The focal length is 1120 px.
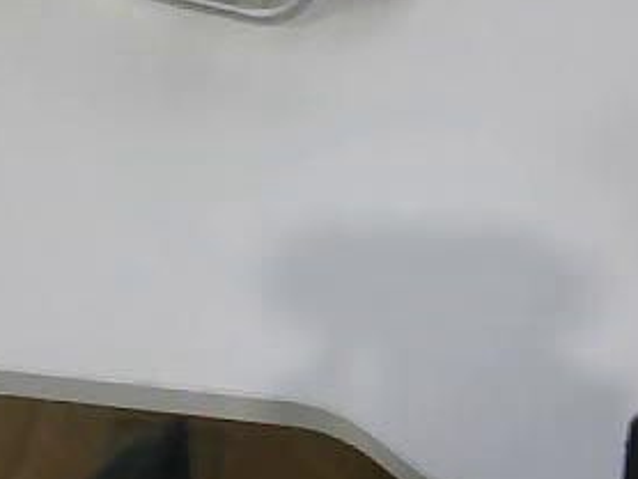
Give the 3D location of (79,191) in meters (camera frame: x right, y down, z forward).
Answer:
(-0.081, -0.016, 0.391)

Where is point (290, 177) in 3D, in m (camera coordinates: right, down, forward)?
(-0.010, -0.021, 0.390)

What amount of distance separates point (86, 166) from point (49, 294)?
52 millimetres

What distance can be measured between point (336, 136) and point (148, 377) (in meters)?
0.11

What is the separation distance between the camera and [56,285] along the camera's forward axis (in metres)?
0.37

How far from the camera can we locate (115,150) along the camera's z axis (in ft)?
1.31

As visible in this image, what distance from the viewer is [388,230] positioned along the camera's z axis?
0.38m

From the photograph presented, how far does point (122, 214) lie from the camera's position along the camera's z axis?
1.262ft

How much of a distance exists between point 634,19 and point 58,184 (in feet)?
0.72

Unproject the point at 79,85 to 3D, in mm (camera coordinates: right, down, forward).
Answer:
(-86, -55, 419)

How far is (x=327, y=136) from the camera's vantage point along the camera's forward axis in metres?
0.40

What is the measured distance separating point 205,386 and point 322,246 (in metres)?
0.06

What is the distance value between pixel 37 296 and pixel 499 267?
0.15 m

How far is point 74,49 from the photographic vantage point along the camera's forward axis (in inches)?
16.92

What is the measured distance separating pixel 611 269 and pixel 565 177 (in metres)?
0.04

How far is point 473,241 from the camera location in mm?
370

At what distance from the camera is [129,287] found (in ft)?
1.21

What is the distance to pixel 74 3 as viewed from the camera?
44.3 cm
